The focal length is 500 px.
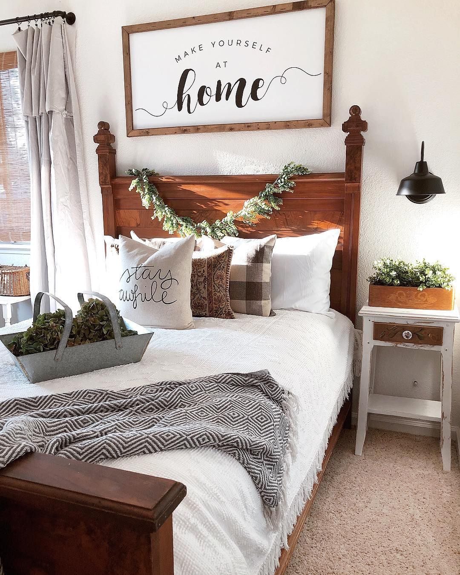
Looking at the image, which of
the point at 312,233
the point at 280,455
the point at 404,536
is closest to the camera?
the point at 280,455

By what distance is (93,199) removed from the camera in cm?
324

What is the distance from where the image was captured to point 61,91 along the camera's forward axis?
9.95ft

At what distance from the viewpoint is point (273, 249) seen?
259 centimetres

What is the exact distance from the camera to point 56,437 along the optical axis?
111cm

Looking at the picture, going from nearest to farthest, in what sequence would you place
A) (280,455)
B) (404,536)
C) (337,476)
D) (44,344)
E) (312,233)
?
(280,455)
(44,344)
(404,536)
(337,476)
(312,233)

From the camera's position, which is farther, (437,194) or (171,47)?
(171,47)

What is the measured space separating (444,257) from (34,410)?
2.08 m

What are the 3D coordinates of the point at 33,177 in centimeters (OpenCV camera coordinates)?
(-124, -69, 316)

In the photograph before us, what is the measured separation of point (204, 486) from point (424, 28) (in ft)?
7.66

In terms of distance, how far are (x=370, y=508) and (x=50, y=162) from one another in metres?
2.62

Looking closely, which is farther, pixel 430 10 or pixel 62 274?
pixel 62 274

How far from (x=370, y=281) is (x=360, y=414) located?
663 millimetres

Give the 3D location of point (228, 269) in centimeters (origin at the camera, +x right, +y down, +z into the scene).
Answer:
(-1, -8, 241)

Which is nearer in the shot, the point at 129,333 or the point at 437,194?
the point at 129,333

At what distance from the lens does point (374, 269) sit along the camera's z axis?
8.77 ft

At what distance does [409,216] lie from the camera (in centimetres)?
257

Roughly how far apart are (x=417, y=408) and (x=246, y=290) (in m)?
1.02

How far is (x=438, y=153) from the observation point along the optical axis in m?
2.47

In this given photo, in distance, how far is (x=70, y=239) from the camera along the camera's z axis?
125 inches

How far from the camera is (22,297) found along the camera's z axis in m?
3.36

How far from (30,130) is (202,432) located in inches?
103

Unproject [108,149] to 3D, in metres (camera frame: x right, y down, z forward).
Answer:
(-0.74, -0.84, 3.05)
